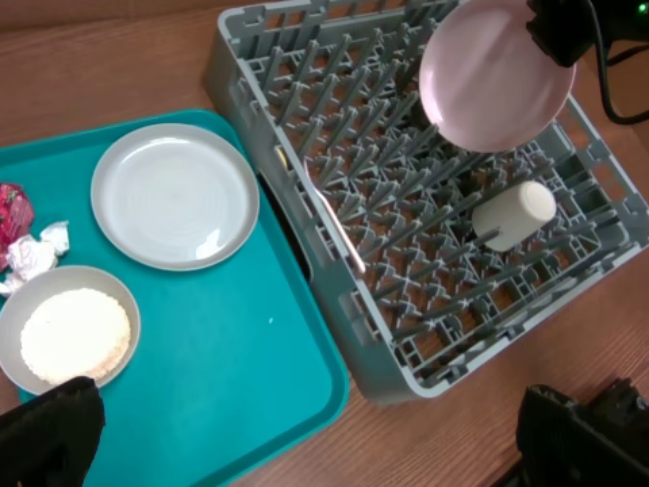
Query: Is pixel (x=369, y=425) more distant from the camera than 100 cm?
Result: no
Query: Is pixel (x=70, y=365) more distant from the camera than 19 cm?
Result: yes
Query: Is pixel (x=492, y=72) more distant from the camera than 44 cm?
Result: yes
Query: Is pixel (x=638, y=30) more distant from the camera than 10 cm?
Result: yes
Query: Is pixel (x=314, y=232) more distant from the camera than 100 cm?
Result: no
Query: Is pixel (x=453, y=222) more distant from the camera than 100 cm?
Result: no
